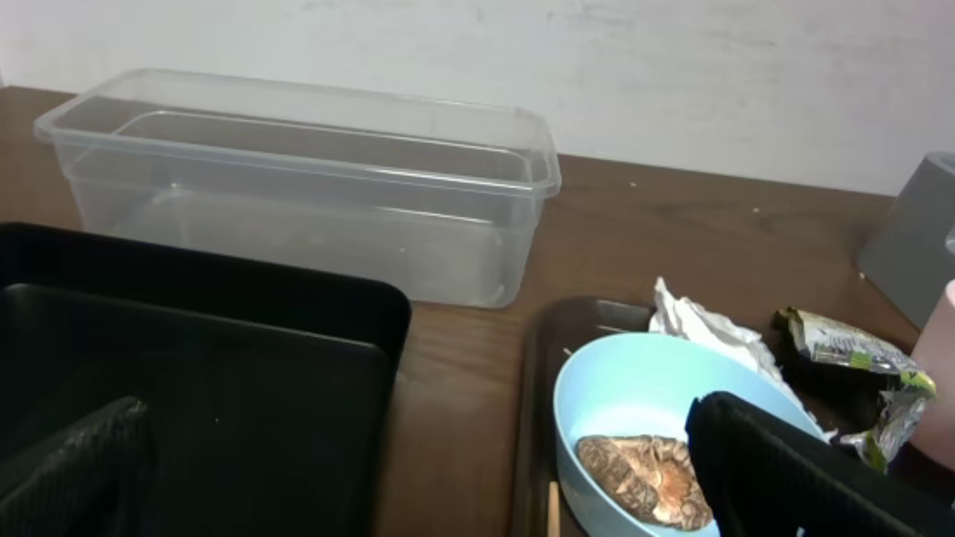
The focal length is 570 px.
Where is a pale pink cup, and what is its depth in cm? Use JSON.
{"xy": [945, 353], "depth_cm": 27.6}
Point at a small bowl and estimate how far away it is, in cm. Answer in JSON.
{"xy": [632, 381], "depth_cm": 29.6}
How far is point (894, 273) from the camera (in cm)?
43.0
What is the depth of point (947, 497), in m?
0.28
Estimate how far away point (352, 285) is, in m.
0.32
